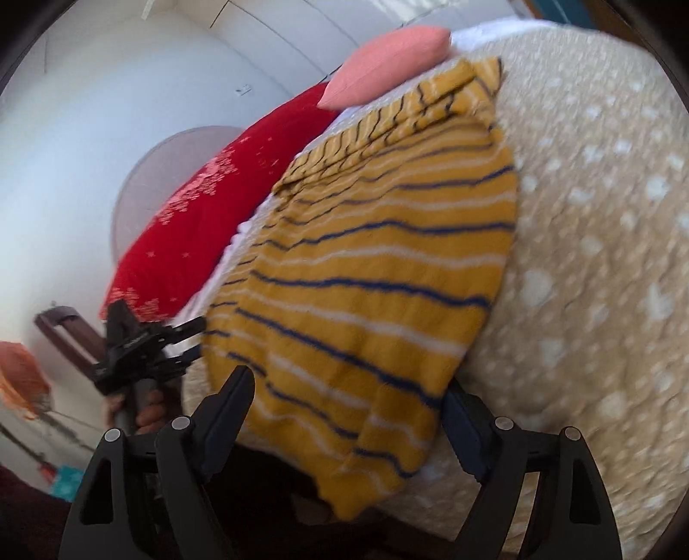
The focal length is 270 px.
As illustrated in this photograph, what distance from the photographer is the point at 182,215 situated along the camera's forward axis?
0.574 meters

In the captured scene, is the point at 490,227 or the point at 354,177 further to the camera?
the point at 354,177

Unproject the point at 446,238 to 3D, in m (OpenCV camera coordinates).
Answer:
(0.061, -0.033, 0.138)

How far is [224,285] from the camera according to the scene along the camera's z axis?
363mm

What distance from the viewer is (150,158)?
3.675 feet

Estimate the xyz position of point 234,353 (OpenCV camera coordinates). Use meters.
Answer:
(-0.097, 0.052, 0.228)

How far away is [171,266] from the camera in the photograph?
1.933 feet

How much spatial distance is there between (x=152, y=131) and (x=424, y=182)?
194.0cm

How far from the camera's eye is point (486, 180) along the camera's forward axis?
0.450ft

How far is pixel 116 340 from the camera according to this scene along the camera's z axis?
237mm

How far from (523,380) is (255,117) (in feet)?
7.635

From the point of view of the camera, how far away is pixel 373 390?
12.8 cm

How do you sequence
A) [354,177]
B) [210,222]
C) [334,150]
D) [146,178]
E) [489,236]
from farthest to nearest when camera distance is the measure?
[146,178], [210,222], [334,150], [354,177], [489,236]

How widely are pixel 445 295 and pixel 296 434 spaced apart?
0.447ft

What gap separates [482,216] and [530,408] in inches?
4.01

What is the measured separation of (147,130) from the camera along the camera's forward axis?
1154mm

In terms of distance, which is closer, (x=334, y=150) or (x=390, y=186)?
(x=390, y=186)
